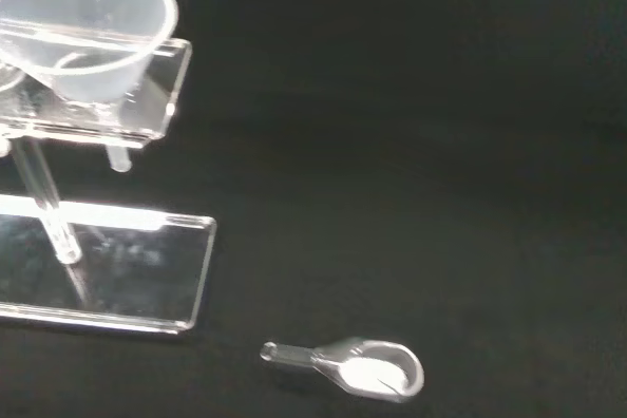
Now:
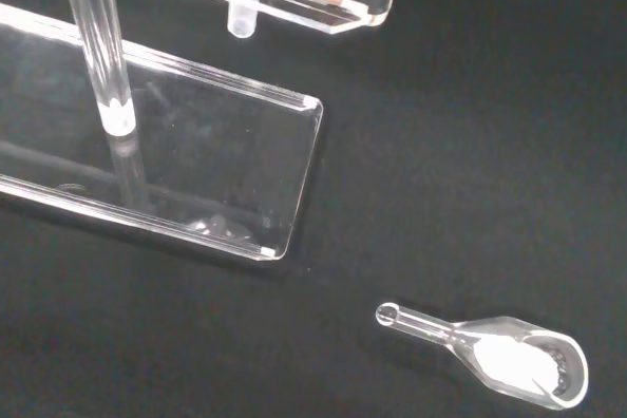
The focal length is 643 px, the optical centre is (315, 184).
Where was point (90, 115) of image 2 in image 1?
[50, 254]
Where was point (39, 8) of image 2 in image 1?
[12, 192]
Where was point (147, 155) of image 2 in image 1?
[90, 273]
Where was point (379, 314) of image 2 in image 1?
[262, 352]
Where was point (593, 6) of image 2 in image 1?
[410, 125]
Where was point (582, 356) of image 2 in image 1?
[414, 357]
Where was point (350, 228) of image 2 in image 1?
[241, 299]
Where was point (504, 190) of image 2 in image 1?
[354, 256]
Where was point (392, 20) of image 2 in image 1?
[263, 158]
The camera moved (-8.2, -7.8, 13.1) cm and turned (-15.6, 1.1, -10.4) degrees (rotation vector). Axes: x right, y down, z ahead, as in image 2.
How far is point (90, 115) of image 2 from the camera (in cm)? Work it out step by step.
In image 1: (50, 254)
Lens distortion: small
Corrected for the turn = (50, 254) rotated by (15.6, -1.1, 10.4) degrees = (38, 27)
Disparity in y = 27 - 115 = -88 px
Pixels from centre = 27 - 184 = -157 px
Depth = (focal length * move down - pixels from centre * move ahead) / disparity = (643 * (-7.8) - (-157) * 13.1) / (-88) = (-5015.4 - (-2056.7)) / (-88) = -2958.7 / (-88) = 33.6 cm
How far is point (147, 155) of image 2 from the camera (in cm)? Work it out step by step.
In image 1: (90, 273)
Lens distortion: small
Corrected for the turn = (90, 273) rotated by (15.6, -1.1, 10.4) degrees = (78, 54)
Disparity in y = 54 - 155 = -101 px
Pixels from centre = 54 - 184 = -130 px
Depth = (focal length * move down - pixels from centre * move ahead) / disparity = (643 * (-7.8) - (-130) * 13.1) / (-101) = (-5015.4 - (-1703)) / (-101) = -3312.4 / (-101) = 32.8 cm
